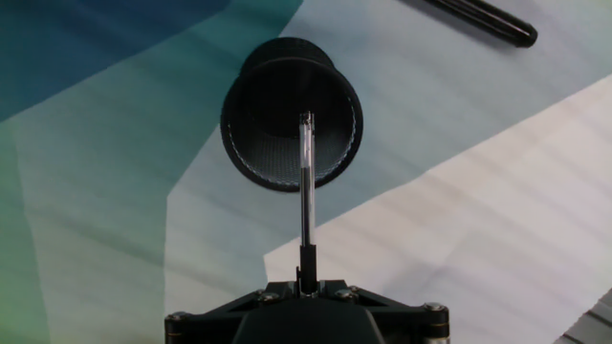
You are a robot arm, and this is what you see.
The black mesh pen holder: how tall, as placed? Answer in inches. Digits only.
4
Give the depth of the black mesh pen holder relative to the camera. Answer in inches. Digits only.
14
